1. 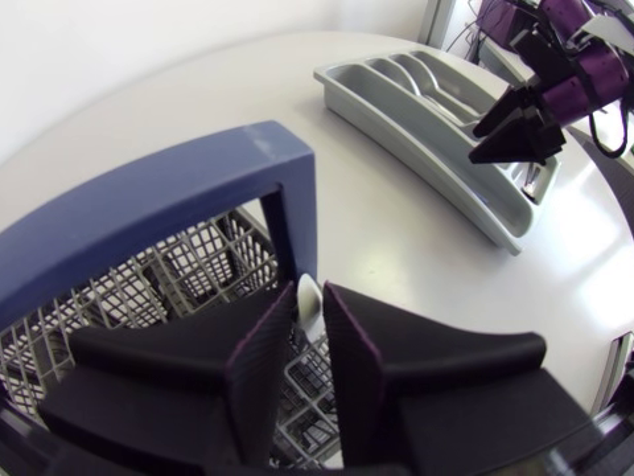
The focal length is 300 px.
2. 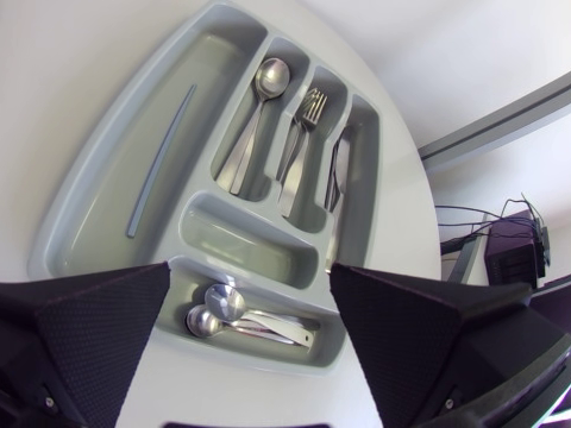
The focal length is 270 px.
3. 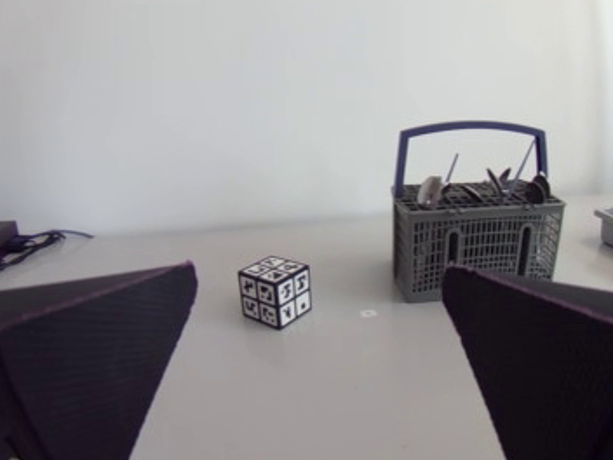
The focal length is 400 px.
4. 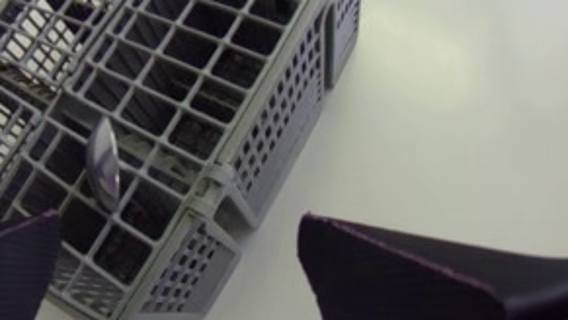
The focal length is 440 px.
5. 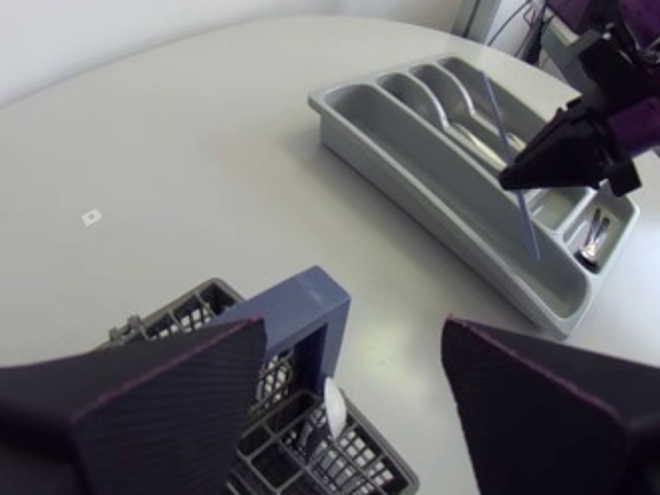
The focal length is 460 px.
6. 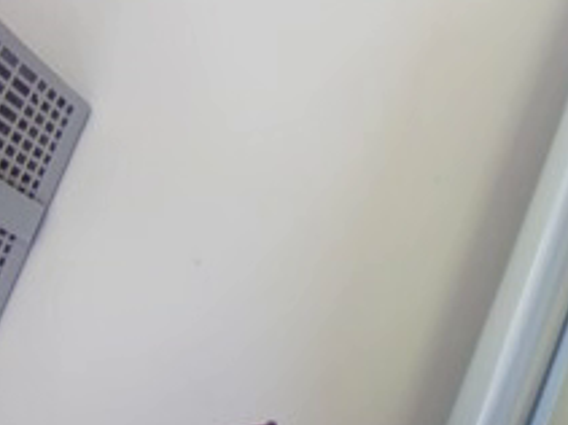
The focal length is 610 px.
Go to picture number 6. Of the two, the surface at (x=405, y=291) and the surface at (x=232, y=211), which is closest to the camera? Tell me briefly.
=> Going with the surface at (x=405, y=291).
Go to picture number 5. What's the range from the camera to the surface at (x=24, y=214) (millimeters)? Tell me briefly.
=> Close to 380 mm.
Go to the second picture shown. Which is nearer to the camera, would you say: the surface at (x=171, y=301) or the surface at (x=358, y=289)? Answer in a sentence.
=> The surface at (x=358, y=289) is closer to the camera.
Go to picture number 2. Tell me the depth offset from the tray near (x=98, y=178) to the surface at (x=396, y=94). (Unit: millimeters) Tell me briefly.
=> About 500 mm further away.
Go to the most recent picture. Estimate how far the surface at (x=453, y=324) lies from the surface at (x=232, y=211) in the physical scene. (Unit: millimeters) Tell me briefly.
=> Close to 108 mm.
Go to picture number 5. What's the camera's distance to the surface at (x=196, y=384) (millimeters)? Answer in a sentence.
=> I'd say 77 mm.
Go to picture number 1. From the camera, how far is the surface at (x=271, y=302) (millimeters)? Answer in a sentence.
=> The surface at (x=271, y=302) sits about 82 mm away.
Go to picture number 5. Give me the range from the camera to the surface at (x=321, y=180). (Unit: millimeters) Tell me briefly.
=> About 477 mm.
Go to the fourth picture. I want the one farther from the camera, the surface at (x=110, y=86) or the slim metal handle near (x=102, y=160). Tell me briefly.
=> Farther: the surface at (x=110, y=86)
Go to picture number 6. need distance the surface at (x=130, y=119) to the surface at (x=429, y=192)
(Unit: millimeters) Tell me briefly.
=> Around 167 mm, point to point.
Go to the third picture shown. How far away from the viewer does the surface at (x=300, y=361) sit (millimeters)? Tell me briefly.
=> 386 mm, roughly.
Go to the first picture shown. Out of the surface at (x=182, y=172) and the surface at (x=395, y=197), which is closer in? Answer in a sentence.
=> I'd say the surface at (x=182, y=172).
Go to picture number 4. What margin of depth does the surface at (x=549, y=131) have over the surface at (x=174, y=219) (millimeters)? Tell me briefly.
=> About 124 mm.
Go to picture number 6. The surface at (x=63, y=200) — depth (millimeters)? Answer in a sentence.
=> It's about 315 mm away.
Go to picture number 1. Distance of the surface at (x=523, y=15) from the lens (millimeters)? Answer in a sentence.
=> It's 675 mm away.
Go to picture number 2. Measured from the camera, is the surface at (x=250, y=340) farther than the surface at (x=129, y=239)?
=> yes
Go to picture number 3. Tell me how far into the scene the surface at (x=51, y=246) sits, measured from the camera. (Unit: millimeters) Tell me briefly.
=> Roughly 711 mm from the viewpoint.
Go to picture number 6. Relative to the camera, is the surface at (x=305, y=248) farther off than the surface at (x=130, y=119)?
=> no
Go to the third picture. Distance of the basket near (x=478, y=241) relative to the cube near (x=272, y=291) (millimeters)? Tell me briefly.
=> 251 mm
